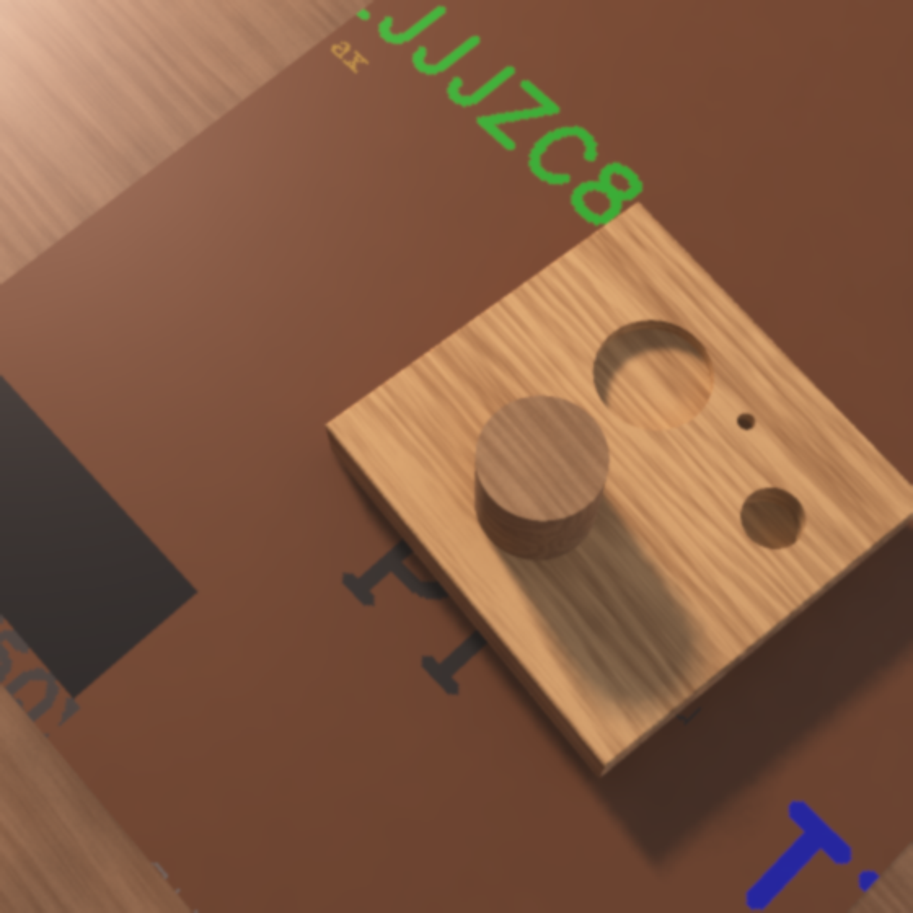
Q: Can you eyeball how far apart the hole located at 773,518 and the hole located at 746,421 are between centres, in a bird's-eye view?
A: About 1 inch
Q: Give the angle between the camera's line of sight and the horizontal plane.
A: About 69°
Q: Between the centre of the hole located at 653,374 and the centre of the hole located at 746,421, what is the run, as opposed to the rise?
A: About 1 inch
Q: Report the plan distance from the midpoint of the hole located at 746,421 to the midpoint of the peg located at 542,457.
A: About 2 inches
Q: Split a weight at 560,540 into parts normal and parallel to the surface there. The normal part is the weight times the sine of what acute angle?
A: About 0°
